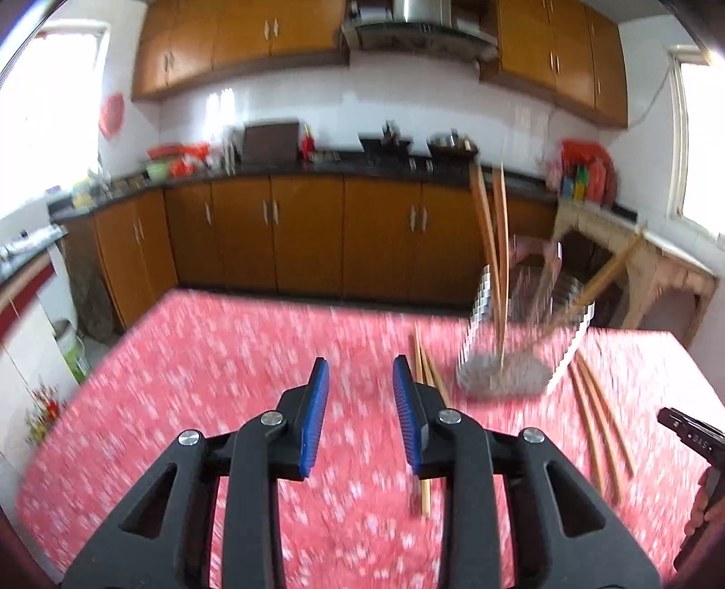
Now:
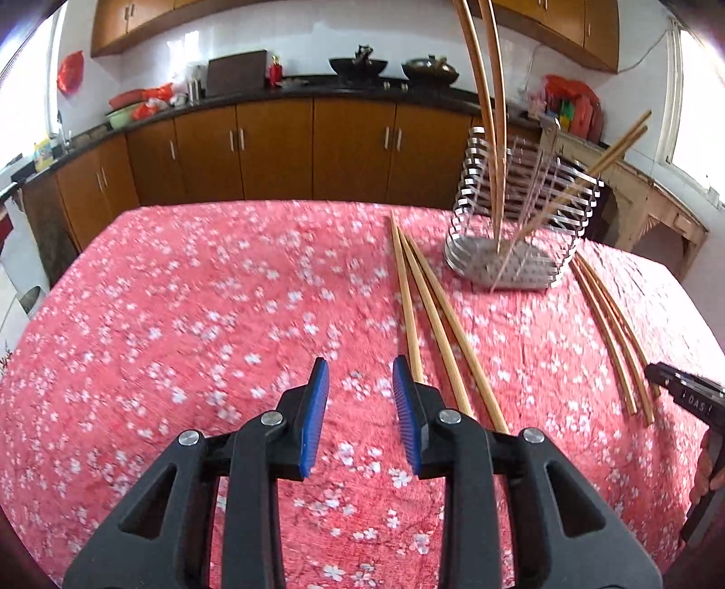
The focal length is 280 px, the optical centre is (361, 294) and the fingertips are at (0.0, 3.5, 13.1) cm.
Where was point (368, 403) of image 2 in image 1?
[389, 494]
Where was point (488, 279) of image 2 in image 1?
[490, 390]
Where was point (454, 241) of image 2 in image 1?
[465, 358]
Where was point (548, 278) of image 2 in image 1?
[543, 383]
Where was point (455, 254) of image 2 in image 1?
[464, 372]
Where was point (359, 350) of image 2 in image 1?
[384, 456]
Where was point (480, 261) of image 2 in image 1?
[485, 378]
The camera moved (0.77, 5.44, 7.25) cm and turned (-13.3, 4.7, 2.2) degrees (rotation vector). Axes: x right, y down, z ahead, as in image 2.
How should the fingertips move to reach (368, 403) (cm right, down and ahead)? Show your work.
Match in image 1: (389, 494)
Lens distortion: too large to triangulate
Depth by eye ≈ 15.7 cm
Right of the camera ≈ 0.4 cm
Down from the camera ≈ 6.5 cm
Offset = (right, down, depth) - fingertips = (0.4, 6.5, 15.7) - (0.0, 3.5, 13.1) = (0.4, 3.0, 2.6) cm
Between the fingers? no
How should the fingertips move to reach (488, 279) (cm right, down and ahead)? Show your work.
Match in image 1: (490, 390)
Lens distortion: too large to triangulate
Depth by eye ≈ 24.3 cm
Right of the camera ≈ 11.9 cm
Down from the camera ≈ -1.4 cm
Offset = (right, down, depth) - fingertips = (11.9, -1.4, 24.3) - (0.0, 3.5, 13.1) = (11.9, -4.9, 11.2) cm
Between the fingers? no
